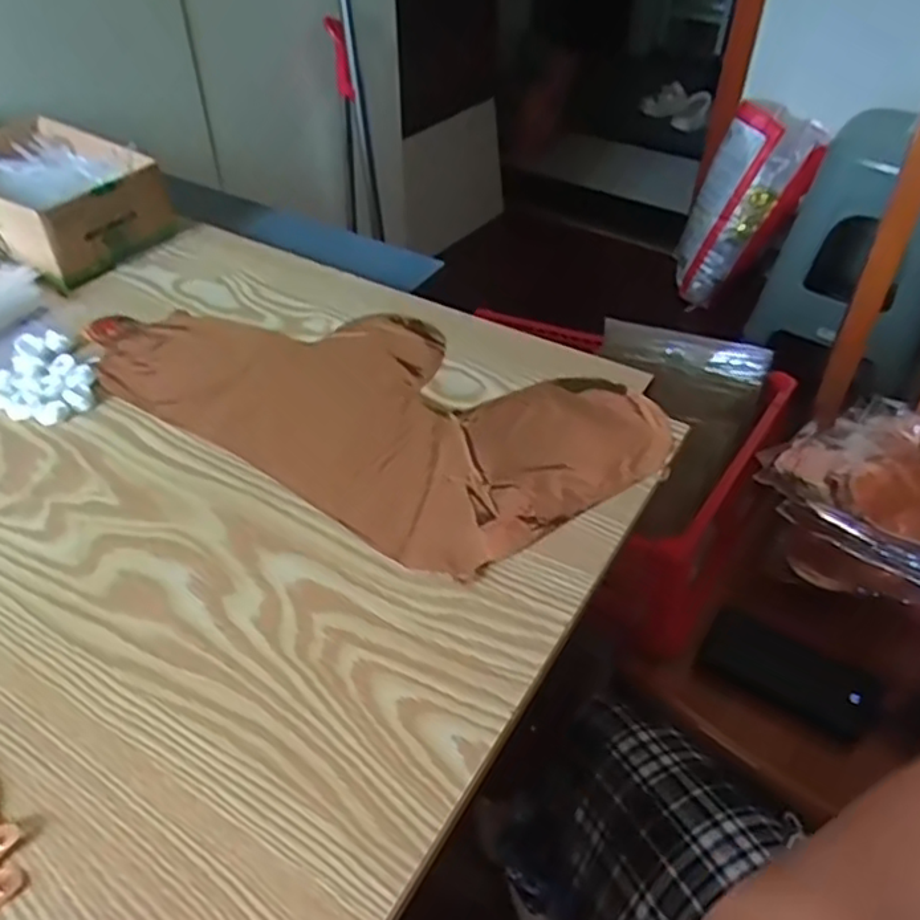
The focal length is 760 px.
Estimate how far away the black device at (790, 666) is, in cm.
73.2
